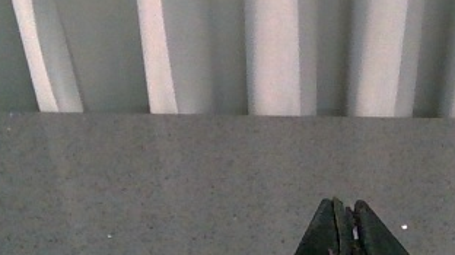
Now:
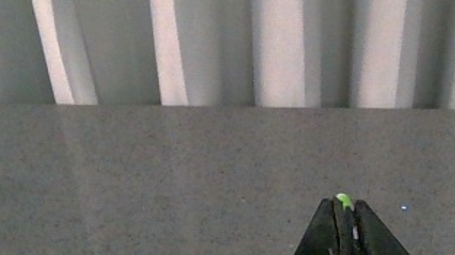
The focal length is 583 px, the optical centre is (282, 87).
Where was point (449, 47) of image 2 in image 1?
[451, 54]
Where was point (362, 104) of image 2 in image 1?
[360, 112]
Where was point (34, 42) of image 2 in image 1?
[16, 47]
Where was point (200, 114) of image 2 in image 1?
[190, 123]
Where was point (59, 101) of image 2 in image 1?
[42, 108]
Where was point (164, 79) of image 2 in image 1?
[152, 85]
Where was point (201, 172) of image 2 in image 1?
[191, 187]
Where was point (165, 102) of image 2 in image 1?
[154, 110]
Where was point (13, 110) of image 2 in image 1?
out of view
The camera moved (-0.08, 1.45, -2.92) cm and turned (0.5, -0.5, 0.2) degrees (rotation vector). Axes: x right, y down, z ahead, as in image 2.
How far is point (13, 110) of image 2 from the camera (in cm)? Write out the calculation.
In image 1: out of view, so can't triangulate
Depth ≈ 66.0 cm
